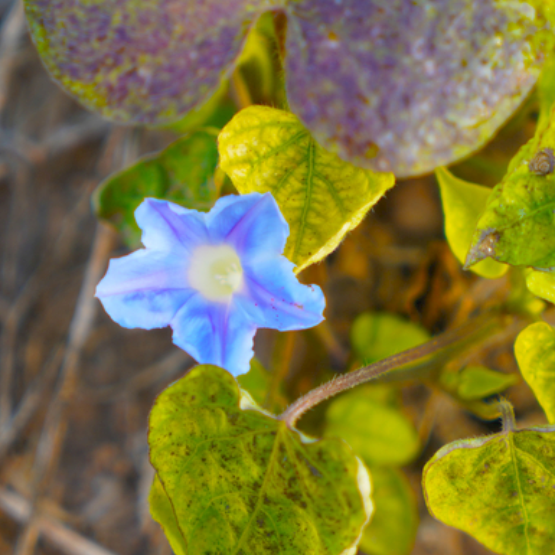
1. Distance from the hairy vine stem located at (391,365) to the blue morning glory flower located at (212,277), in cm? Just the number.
3.0
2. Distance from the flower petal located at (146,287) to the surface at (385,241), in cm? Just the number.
8.5
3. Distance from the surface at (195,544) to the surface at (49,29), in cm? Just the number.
7.6
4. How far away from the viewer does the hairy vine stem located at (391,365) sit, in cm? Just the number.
15.9
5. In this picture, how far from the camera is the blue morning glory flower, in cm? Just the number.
15.8
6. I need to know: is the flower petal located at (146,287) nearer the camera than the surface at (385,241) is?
yep
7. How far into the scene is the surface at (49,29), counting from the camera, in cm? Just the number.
15.1
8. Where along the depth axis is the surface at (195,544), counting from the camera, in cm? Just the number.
14.9
